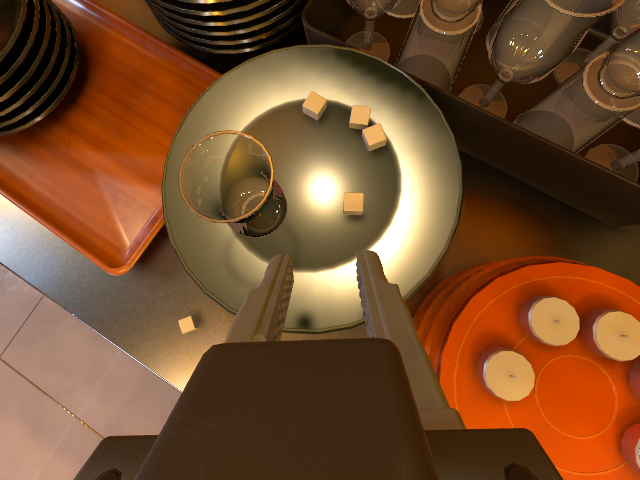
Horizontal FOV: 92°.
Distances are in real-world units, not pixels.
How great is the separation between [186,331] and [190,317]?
1.6cm

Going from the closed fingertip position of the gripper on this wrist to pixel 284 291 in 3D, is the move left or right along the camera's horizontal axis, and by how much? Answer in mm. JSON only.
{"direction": "left", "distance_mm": 19}

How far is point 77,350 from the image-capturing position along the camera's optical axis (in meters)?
1.217

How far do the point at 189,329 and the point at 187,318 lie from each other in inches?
0.48

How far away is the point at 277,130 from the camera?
0.895ft

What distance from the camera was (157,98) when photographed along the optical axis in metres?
0.394

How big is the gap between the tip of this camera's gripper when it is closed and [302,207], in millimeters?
102

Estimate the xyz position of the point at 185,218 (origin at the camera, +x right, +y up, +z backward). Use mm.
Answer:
(-112, 18, -256)

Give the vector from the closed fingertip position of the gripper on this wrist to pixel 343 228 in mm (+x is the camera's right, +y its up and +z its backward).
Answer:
(17, 24, -87)

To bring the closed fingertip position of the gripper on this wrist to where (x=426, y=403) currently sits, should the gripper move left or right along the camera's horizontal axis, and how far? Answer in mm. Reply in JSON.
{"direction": "right", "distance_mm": 23}

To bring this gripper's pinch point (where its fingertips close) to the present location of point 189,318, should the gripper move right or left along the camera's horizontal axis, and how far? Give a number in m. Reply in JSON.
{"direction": "left", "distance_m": 0.149}

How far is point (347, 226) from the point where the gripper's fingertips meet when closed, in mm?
93

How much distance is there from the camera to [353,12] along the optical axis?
1.333 feet

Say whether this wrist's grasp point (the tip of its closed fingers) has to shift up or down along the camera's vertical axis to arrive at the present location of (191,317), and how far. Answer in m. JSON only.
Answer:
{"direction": "down", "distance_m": 0.073}

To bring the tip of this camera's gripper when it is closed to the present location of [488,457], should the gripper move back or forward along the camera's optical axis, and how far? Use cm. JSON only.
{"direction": "back", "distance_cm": 11.7}

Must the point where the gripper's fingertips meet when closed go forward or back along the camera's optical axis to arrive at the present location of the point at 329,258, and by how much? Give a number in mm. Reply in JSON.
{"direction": "forward", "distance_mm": 83}

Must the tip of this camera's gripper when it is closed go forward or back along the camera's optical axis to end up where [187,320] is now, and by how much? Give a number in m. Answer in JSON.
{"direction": "forward", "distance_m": 0.177}

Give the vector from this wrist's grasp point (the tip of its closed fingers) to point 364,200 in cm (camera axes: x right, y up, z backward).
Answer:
(3.5, 4.8, -9.0)

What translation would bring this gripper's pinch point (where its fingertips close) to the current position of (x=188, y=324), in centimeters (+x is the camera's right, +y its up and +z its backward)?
(-14.9, -8.0, -17.6)

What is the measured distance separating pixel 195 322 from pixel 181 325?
0.048 feet
